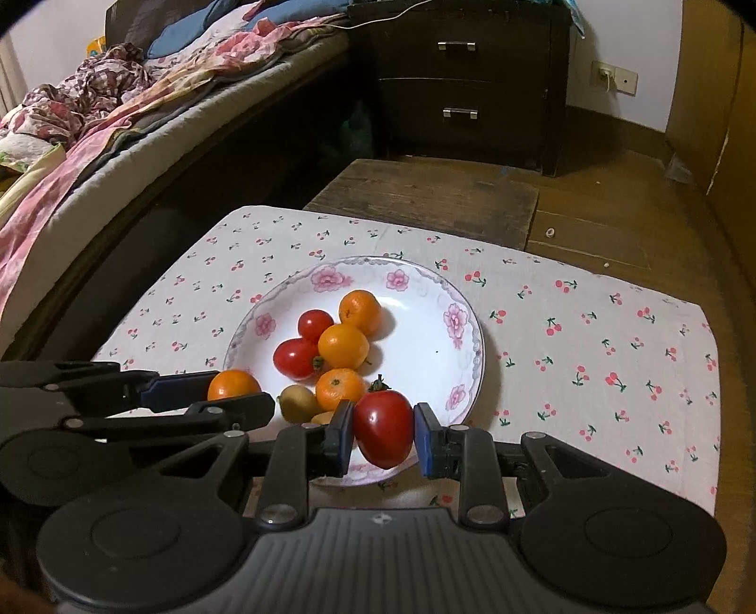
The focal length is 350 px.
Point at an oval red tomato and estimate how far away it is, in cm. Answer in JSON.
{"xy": [382, 418], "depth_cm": 13.6}
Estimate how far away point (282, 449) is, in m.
0.083
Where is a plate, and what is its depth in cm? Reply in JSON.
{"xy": [426, 350], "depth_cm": 26.2}
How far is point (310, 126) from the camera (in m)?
0.702
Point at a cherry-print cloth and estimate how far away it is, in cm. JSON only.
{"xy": [607, 365], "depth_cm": 23.4}
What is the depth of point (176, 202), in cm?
43.7
